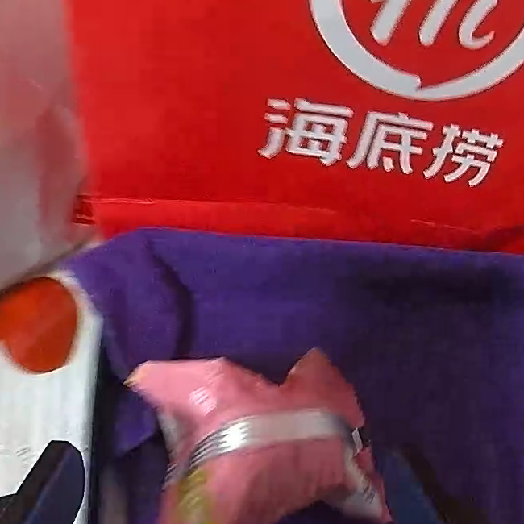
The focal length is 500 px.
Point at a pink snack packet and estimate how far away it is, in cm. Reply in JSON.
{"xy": [258, 449], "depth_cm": 13.9}
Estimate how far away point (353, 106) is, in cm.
15.8
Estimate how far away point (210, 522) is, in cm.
13.5
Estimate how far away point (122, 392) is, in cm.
17.8
